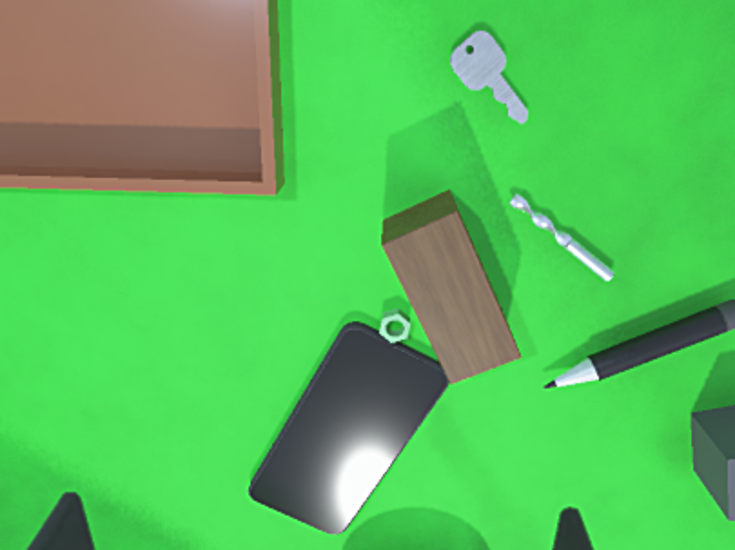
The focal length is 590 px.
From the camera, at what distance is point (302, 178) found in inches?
12.42

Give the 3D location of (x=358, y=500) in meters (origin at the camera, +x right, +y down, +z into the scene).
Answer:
(-0.006, 0.147, 0.382)

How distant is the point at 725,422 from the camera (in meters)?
0.343

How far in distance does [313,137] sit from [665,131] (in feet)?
0.579

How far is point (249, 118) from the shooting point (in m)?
0.302

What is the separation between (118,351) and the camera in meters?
0.359

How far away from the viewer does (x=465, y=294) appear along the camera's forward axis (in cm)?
28.9

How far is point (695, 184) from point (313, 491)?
287 millimetres

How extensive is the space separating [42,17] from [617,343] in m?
0.343

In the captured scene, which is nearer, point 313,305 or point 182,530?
point 313,305

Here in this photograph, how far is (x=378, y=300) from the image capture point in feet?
1.112

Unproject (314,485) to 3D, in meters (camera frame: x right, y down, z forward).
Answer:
(-0.034, 0.136, 0.379)

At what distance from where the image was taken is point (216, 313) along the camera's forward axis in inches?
13.64

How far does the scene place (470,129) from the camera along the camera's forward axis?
0.303 m
